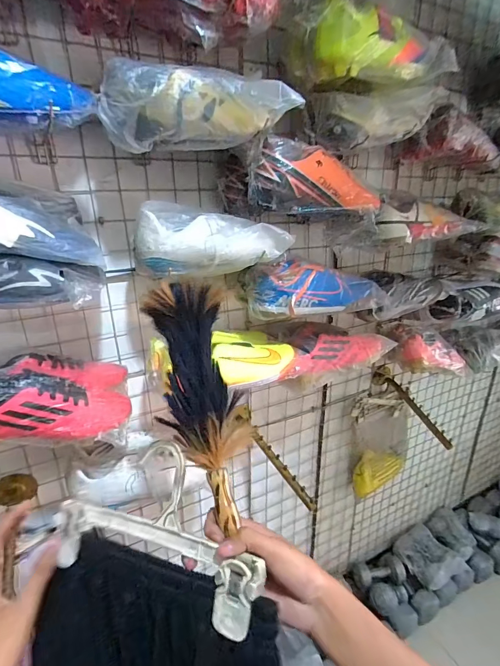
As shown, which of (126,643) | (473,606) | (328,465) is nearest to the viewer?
(126,643)

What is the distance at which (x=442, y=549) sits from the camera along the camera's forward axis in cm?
144.2

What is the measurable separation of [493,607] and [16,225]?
6.768 feet

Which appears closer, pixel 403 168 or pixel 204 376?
pixel 204 376

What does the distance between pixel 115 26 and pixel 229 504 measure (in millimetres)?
652

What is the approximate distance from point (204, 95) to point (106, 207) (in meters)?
0.261

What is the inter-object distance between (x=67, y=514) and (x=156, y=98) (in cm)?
51.3

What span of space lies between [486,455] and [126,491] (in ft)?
5.917

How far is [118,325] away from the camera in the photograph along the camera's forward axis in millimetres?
704

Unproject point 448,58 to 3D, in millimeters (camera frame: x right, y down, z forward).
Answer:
(355, -490, 632)

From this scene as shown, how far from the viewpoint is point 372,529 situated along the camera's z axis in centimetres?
142.0

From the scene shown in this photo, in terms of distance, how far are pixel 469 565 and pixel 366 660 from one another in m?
1.512

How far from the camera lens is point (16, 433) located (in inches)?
19.92

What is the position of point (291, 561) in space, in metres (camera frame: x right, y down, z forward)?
(0.037, 0.207, 0.321)

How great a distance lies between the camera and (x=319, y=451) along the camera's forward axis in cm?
111.9

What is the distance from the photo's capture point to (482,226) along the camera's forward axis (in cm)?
76.7

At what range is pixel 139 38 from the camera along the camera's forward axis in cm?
56.4

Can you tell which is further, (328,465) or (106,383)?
(328,465)

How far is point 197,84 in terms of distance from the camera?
480 millimetres

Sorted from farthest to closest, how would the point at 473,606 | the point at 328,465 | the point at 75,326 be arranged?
the point at 473,606 → the point at 328,465 → the point at 75,326

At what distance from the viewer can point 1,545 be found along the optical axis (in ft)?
1.084

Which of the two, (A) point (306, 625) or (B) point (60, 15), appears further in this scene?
(B) point (60, 15)

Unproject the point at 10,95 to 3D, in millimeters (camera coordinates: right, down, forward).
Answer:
(-268, -265, 396)
